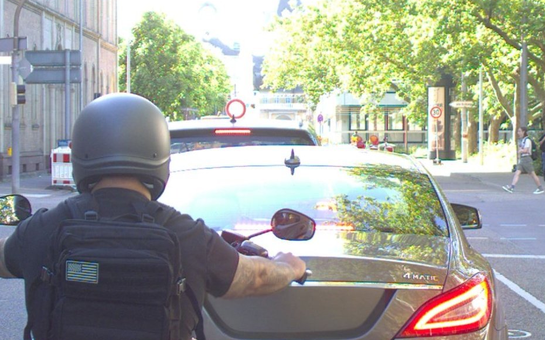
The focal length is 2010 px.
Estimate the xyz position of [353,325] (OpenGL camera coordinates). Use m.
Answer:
(0.32, -0.62, -8.01)

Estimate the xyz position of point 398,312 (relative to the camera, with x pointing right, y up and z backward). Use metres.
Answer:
(0.50, -0.56, -8.00)

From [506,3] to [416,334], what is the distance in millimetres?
62397

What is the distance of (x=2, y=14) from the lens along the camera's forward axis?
6005cm

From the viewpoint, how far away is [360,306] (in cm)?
798

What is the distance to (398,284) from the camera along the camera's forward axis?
7999 millimetres

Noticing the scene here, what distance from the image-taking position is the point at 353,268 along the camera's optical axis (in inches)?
313

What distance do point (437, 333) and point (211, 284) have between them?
2957mm

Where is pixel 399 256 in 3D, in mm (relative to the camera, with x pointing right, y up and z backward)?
(510, -346, -8061)

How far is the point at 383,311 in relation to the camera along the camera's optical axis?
7.94m

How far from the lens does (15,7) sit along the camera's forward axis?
60824 millimetres

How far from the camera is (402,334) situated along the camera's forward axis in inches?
312

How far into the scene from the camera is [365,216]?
884 centimetres

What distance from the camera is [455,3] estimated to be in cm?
7275
